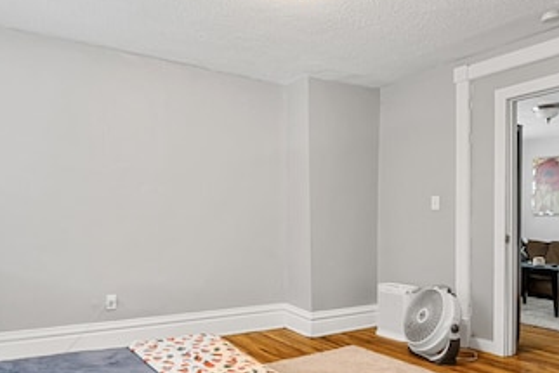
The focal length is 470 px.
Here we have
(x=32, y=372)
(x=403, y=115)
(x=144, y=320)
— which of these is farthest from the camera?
(x=403, y=115)

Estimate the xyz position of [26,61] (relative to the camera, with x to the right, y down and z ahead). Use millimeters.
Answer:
(-1868, -909, 3499)

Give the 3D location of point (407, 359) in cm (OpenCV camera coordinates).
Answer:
(99, 136, 359)

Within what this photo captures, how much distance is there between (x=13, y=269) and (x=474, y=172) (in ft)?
12.2

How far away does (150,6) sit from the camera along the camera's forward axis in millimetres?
3118

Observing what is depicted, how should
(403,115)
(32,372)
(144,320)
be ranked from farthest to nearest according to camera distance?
(403,115), (144,320), (32,372)

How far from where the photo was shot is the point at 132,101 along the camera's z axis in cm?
393

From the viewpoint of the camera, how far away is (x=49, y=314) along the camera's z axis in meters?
3.46

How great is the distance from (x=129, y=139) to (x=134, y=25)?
0.93m

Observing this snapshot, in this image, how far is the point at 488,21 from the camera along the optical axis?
3.40 metres

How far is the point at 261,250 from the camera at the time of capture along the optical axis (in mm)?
4533

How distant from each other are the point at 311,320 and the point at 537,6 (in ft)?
9.75

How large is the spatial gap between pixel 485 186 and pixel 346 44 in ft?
5.31

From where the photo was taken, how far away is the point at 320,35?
142 inches

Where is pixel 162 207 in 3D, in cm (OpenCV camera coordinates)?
(-101, 19, 402)

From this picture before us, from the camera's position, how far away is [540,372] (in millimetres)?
3302

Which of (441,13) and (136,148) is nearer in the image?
(441,13)

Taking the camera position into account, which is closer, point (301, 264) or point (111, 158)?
point (111, 158)

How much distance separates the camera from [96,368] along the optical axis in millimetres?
2122

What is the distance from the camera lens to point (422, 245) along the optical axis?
4398 mm

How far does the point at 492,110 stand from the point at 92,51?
3231 millimetres

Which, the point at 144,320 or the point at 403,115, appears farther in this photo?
the point at 403,115

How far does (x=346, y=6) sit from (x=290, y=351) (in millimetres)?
2614
